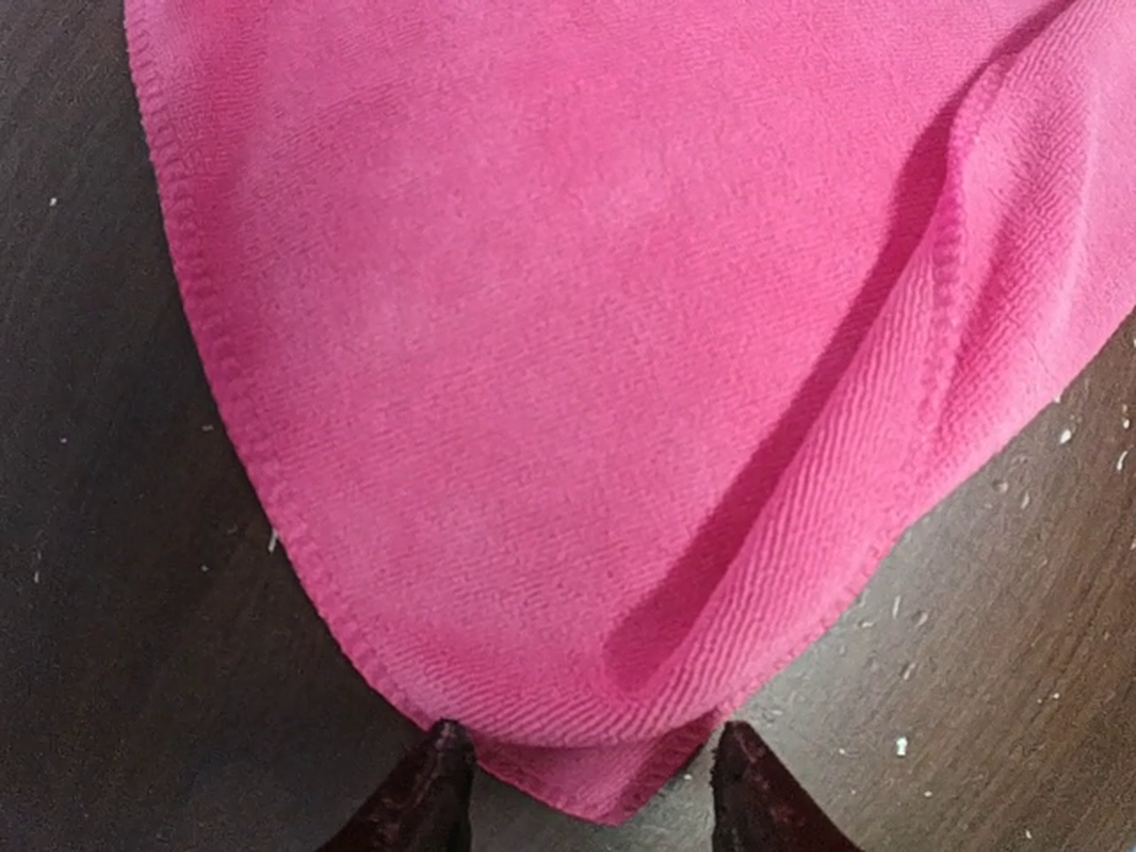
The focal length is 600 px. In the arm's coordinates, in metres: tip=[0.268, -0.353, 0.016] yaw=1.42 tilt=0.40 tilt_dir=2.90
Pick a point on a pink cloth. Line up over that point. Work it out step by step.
Pink cloth: pixel (609, 315)
Spot straight below the gripper: (588, 746)
Gap right in the image ≈ 0.003 m
Gap up in the image ≈ 0.073 m
Image right, in the arm's axes = (cos(yaw), sin(yaw)) = (cos(1.42), sin(1.42)) = (0.150, 0.989)
Image up, in the arm's axes = (-sin(yaw), cos(yaw)) = (-0.989, 0.150)
Move = gap right * image right + gap up * image up = 0.003 * (0.150, 0.989) + 0.073 * (-0.989, 0.150) = (-0.072, 0.014) m
New position = tip + move = (0.268, -0.353) + (-0.072, 0.014) = (0.196, -0.339) m
Length of the move = sqrt((-0.072)^2 + 0.014^2) = 0.073 m
Lined up already (within 0.02 m)? 0.073 >= 0.02, so no
